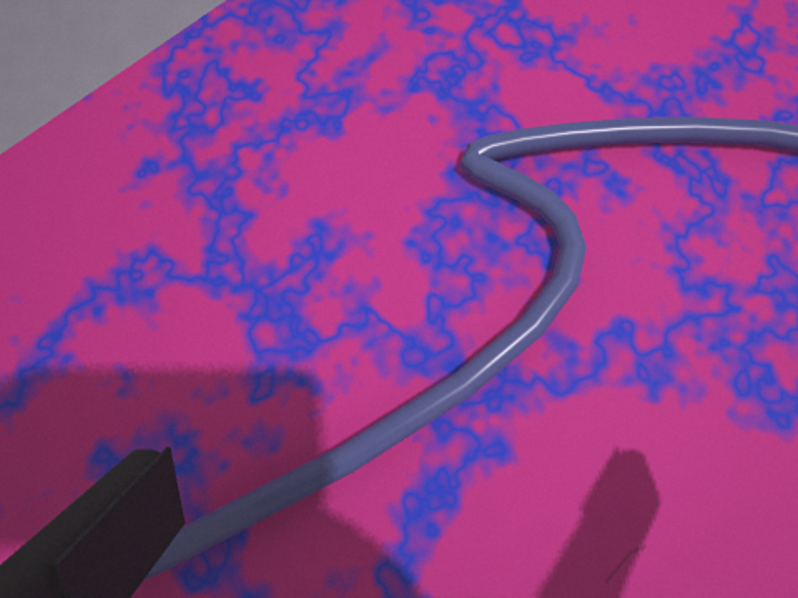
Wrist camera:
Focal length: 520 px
finger alignment to the point at (640, 534) (inches; use signs: + is right and up):
+1.4, -1.3
the point at (83, 444) L/R of the jaws:
left
Image up/down needed from the gripper axis for the point at (733, 261):
up
the point at (733, 261) distance along gripper axis (inches):
2.7
